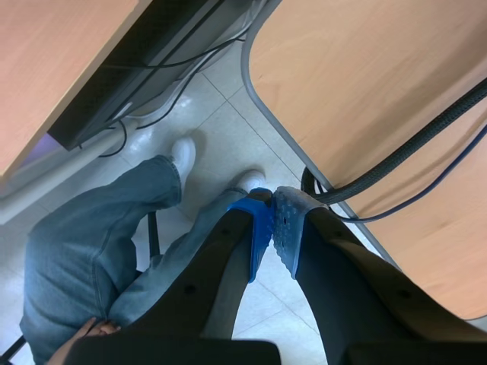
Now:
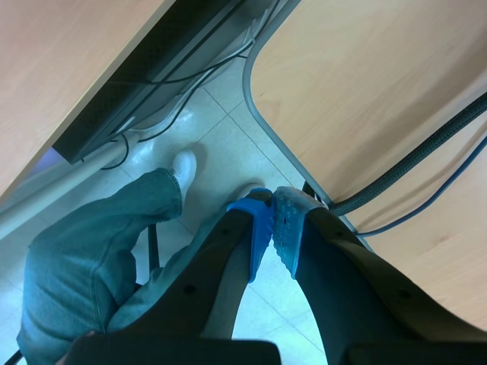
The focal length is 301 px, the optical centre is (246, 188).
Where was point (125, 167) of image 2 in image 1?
[124, 154]
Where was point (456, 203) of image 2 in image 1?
[458, 188]
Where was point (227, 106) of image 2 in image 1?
[226, 91]
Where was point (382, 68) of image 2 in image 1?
[386, 48]
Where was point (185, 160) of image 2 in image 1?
[184, 147]
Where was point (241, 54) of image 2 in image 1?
[240, 37]
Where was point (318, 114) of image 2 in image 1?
[319, 97]
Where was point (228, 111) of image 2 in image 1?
[227, 97]
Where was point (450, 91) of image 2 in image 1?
[456, 72]
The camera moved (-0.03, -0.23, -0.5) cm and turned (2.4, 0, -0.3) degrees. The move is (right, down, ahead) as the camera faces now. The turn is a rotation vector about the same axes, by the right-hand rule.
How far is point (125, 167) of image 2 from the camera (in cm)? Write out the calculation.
Match in image 1: (124, 154)
Lens distortion: small
Without the rotation = (124, 154) rotated by (-2.4, 0, 0.3) degrees = (125, 166)
Disparity in y = 166 - 167 = -1 px, too small to triangulate
Depth by eye: about 107.5 cm
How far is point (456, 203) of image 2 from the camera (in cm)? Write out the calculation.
Match in image 1: (458, 188)
Lens distortion: small
Without the rotation = (458, 188) rotated by (-2.4, 0, 0.3) degrees = (458, 202)
Disparity in x = 458 - 456 = 2 px, too small to triangulate
Depth by eye: about 32.0 cm
